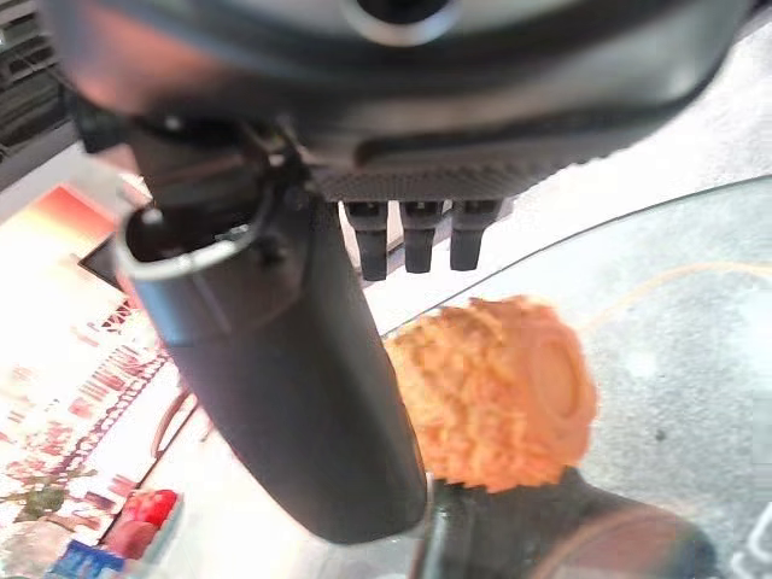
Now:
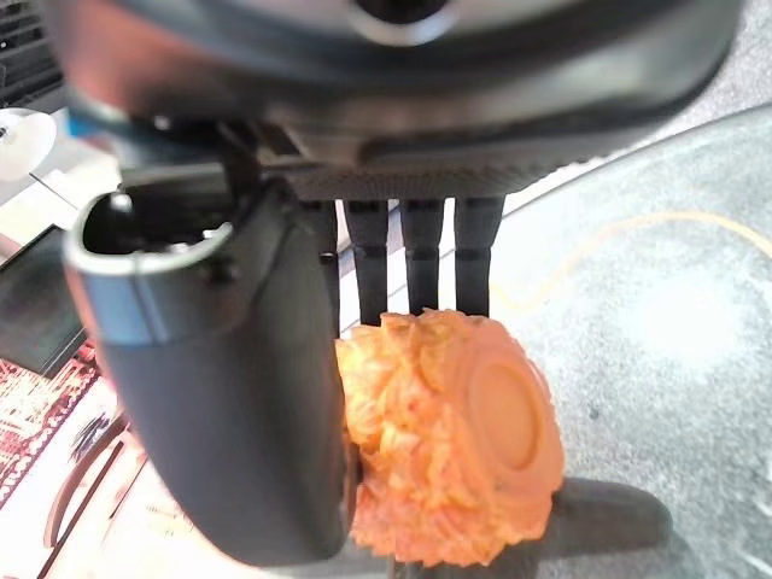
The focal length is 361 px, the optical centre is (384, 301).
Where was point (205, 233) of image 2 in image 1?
moved
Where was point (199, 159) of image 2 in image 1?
on the gripper
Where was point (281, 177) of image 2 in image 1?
on the gripper
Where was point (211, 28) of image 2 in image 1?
on the gripper
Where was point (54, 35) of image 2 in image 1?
on the gripper
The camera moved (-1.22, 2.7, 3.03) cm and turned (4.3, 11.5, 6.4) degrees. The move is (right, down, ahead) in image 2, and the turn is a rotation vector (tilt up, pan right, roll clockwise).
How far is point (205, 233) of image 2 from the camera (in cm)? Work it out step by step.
Match in image 1: it moved, so can't triangulate
Depth by eye ≈ 4.9 cm
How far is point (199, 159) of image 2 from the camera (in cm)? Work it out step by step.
Match in image 1: it moves with the camera, so can't triangulate
Depth by eye ≈ 4.7 cm
